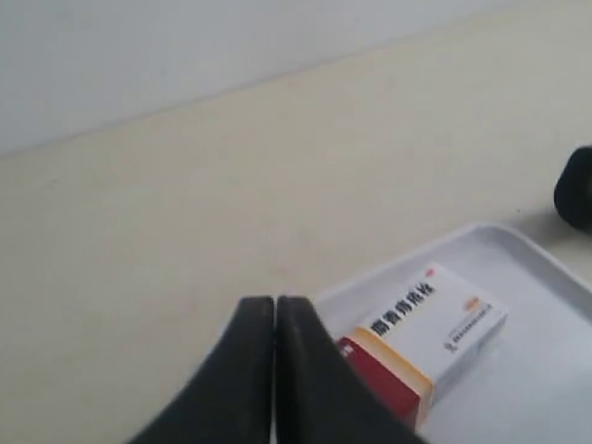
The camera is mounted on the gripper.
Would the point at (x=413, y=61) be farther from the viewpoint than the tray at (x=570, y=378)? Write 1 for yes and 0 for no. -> 1
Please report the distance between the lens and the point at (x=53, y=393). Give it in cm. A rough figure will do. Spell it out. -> Thirty-nine centimetres
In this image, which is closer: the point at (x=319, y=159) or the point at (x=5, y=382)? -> The point at (x=5, y=382)
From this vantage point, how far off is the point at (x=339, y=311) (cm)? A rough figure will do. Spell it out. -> Forty-three centimetres
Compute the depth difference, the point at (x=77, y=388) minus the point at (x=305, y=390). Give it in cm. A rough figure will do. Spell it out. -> Thirty-one centimetres
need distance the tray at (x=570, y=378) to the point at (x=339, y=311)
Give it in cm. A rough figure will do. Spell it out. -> Fifteen centimetres
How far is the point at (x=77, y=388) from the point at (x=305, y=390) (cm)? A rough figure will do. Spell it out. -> Thirty-five centimetres
